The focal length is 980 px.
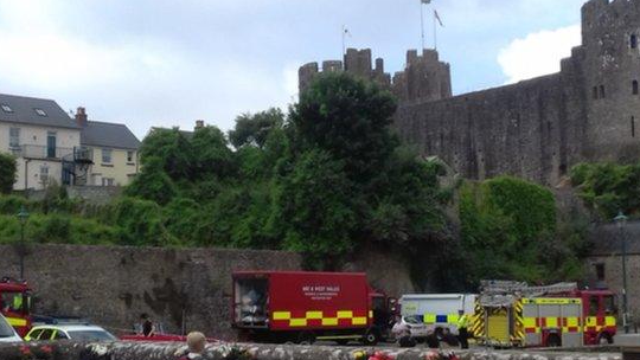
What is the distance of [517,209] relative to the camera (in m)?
49.7

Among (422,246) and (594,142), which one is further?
(594,142)

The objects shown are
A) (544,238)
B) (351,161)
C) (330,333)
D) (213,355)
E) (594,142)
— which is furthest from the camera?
(594,142)

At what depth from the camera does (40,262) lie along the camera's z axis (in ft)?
108

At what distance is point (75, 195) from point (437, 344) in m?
25.5

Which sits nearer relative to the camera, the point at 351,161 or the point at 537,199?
the point at 351,161

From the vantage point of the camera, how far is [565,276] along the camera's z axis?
156 ft

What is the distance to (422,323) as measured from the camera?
3158cm

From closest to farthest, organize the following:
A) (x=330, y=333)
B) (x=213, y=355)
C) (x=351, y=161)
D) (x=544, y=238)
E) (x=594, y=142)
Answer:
(x=213, y=355) < (x=330, y=333) < (x=351, y=161) < (x=544, y=238) < (x=594, y=142)

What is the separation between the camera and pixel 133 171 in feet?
213

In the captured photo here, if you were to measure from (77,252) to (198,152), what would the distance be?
58.2 feet

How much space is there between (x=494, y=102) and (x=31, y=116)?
30068 mm

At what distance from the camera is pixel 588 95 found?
60.6 metres

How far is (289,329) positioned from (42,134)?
32952 mm

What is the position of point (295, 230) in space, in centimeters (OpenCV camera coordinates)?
(-101, 210, 4071)

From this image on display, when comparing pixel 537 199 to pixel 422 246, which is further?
pixel 537 199

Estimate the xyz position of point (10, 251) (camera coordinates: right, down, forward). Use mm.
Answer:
(-10194, 2361, 32235)

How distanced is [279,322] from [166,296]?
28.8 ft

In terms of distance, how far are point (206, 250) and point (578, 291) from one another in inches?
555

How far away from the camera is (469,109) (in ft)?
220

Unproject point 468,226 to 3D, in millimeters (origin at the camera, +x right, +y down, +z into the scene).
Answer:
(7091, 2235, 46681)

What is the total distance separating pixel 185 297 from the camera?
119 ft

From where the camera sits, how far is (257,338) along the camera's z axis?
28750 mm
